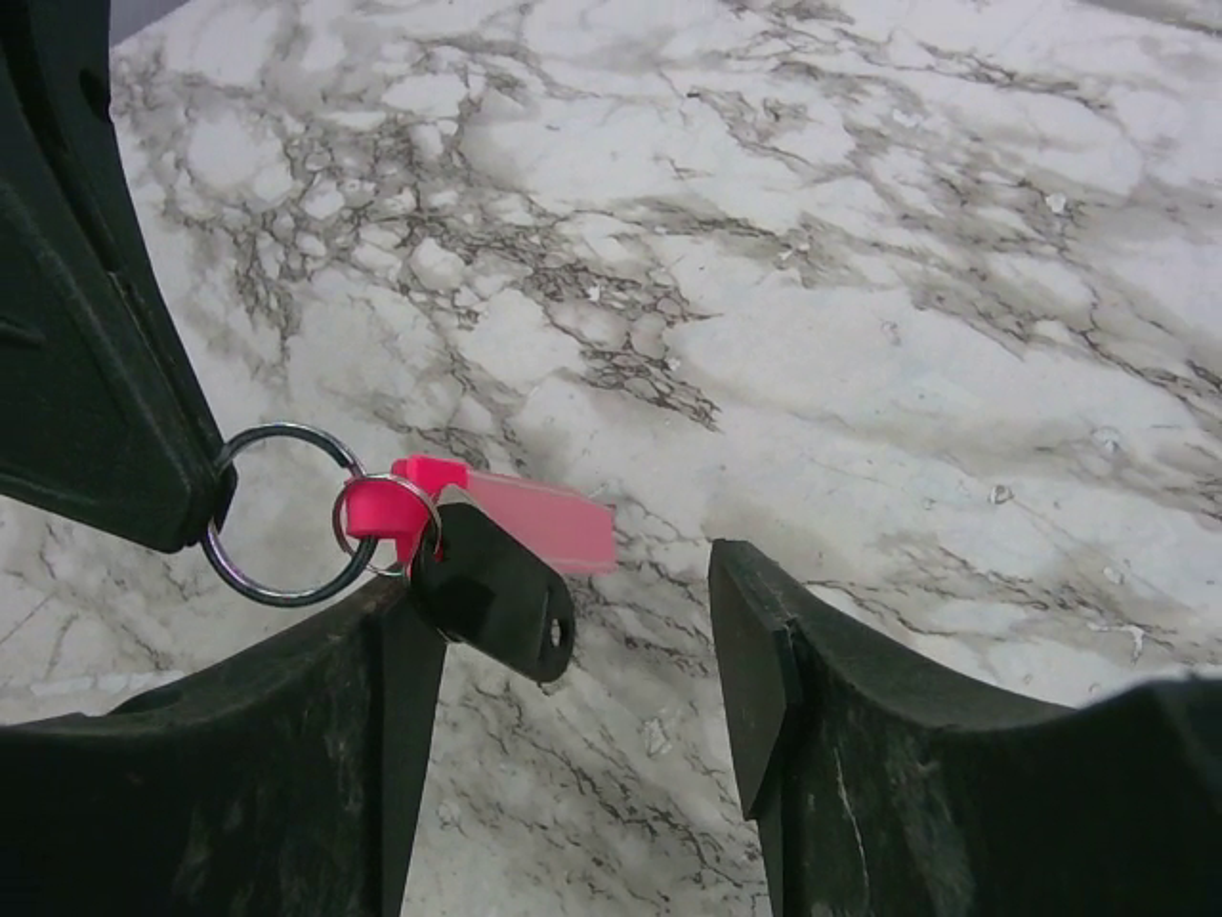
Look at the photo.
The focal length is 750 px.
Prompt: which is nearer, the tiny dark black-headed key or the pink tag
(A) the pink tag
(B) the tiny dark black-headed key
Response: B

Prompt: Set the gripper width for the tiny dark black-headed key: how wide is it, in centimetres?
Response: 1.9 cm

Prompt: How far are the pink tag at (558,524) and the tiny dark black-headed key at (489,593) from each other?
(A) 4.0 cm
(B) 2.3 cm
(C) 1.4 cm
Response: A

